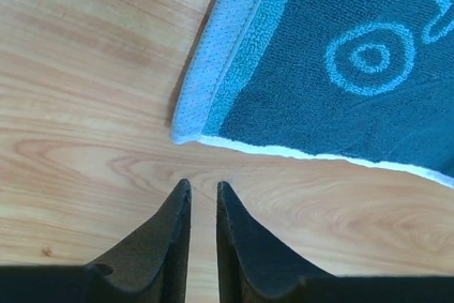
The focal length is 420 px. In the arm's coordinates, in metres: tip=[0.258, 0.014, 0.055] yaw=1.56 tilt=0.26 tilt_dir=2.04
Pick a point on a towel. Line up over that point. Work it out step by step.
Towel: pixel (372, 38)
Spot straight below the gripper: (182, 121)
Offset right in the image: about 0.082 m
Offset up in the image: about 0.028 m
Image right, in the arm's axes = (cos(yaw), sin(yaw)) = (cos(1.56), sin(1.56)) = (0.011, 1.000)
Image up, in the arm's axes = (-sin(yaw), cos(yaw)) = (-1.000, 0.011)
Move = offset right * image right + offset up * image up = 0.082 * (0.011, 1.000) + 0.028 * (-1.000, 0.011) = (-0.027, 0.082) m
Target = tip + move = (0.258, 0.014) + (-0.027, 0.082) = (0.231, 0.096) m
Distance to move = sqrt((-0.027)^2 + 0.082^2) = 0.086 m
Lined up before moving (within 0.02 m)? 0.086 >= 0.02, so no
